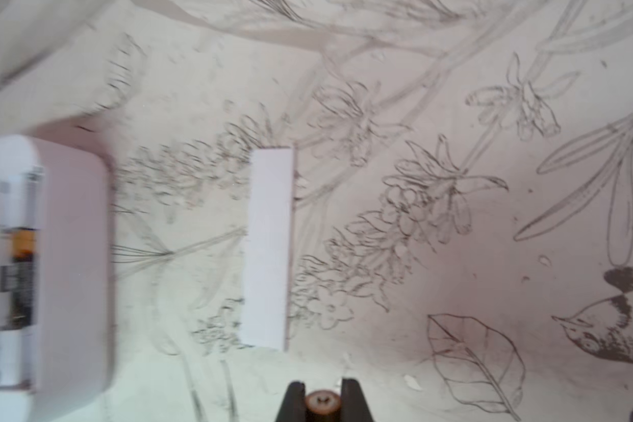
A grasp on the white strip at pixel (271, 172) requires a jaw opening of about 2.6cm.
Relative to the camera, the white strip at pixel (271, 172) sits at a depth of 18.3cm.
